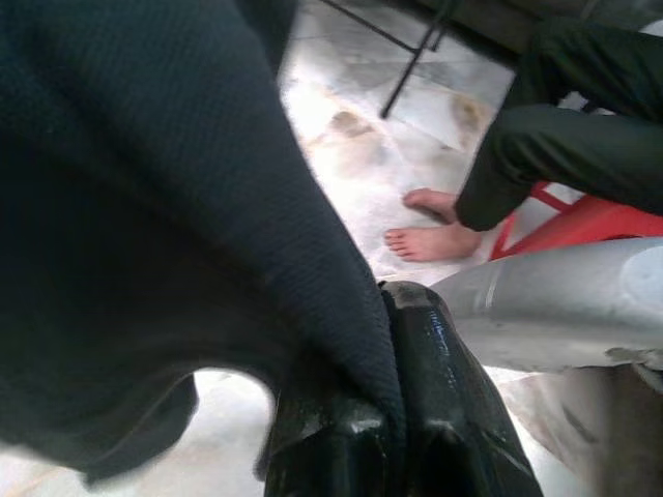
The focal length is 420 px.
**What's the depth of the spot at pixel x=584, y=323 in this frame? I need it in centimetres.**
29.2 centimetres from the camera.

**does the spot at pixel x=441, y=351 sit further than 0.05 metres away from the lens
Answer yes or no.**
yes

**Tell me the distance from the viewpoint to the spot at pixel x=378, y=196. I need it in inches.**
43.3 inches, roughly.

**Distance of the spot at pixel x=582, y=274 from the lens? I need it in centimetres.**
I'd estimate 29.5 centimetres.

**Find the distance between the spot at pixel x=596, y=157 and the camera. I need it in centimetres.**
Roughly 66.0 centimetres.

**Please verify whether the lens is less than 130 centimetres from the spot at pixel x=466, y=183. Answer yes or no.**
yes

